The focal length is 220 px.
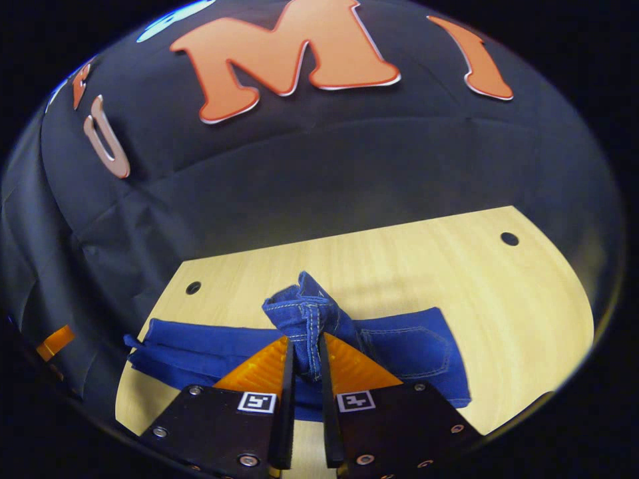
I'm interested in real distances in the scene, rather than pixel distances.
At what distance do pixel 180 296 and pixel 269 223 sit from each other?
34.4 centimetres

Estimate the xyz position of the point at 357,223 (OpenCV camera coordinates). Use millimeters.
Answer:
(87, -43, 488)

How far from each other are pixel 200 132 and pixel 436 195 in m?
0.503

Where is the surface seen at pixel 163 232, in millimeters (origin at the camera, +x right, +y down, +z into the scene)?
(-445, -26, 493)

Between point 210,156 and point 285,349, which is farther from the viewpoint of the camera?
point 210,156

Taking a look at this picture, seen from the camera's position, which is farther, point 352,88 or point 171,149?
point 171,149

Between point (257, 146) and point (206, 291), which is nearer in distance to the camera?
point (257, 146)

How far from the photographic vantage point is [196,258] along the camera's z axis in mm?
587

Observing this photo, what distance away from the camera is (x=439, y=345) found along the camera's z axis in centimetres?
23.0

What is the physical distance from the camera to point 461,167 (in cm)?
35.3

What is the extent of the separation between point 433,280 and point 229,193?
446mm

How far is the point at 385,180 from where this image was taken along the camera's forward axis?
15.50 inches

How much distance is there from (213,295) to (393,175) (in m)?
0.502

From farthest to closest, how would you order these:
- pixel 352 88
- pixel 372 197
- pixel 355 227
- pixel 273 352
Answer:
1. pixel 355 227
2. pixel 372 197
3. pixel 352 88
4. pixel 273 352

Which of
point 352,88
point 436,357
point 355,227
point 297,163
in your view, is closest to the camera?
point 436,357

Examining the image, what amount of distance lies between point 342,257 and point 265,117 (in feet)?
1.153

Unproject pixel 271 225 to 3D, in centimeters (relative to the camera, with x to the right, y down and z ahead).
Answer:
(-11.2, -3.6, 48.7)

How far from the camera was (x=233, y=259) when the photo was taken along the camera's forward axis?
1.835 ft

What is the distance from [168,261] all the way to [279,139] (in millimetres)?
559

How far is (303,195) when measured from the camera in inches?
16.59

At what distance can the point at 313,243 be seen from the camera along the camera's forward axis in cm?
53.4

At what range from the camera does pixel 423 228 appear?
18.99 inches

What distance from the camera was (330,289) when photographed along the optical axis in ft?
1.292
